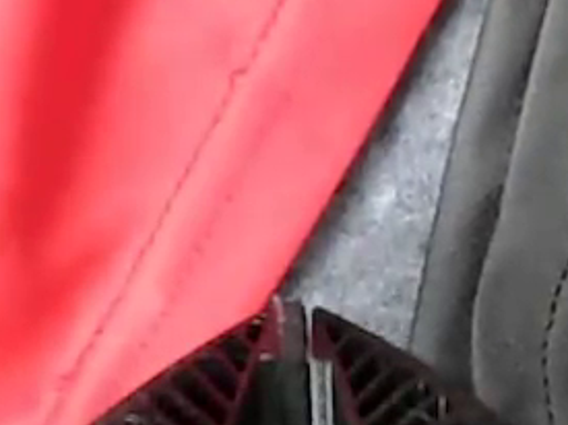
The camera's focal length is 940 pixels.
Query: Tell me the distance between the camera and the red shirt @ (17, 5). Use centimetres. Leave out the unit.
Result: 10.3
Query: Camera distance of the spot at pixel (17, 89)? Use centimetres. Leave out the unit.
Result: 10.7
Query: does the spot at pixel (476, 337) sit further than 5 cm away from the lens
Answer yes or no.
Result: yes
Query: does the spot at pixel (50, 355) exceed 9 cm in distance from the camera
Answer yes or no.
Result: yes
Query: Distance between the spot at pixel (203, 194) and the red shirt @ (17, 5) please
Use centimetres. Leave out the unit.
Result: 3.2
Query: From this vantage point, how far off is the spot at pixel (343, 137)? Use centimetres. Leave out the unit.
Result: 11.6
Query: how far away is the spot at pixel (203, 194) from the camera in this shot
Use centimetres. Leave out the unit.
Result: 11.9
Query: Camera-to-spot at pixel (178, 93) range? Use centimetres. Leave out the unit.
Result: 11.5
